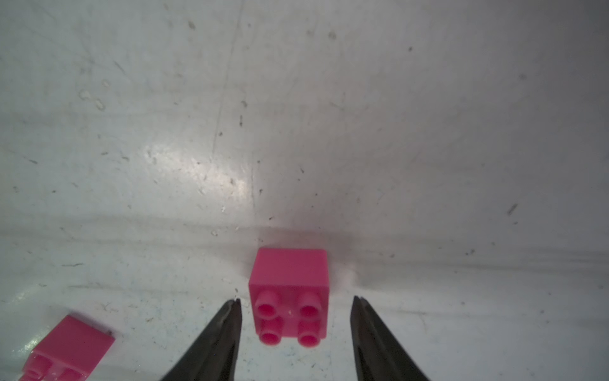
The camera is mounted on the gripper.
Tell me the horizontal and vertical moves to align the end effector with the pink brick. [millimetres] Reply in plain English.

You'd go 3 mm to the left and 17 mm up.

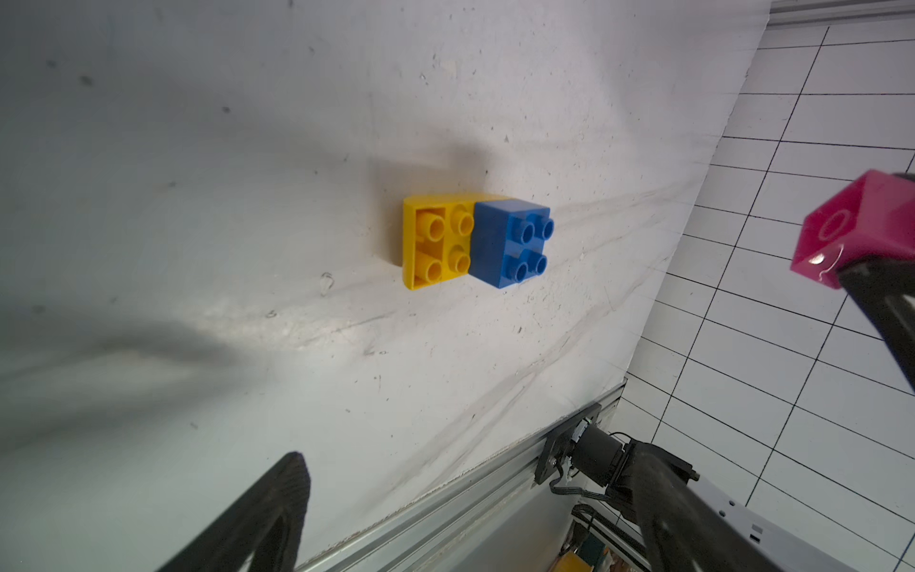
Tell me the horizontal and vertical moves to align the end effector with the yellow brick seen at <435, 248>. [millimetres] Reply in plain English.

You'd go 15 mm to the left and 43 mm up.

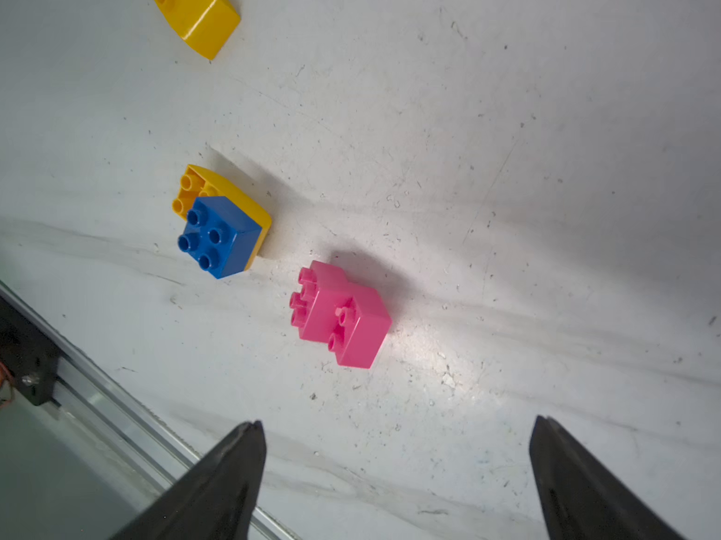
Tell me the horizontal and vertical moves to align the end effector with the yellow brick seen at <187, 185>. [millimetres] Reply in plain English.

You'd go 129 mm to the left and 40 mm up.

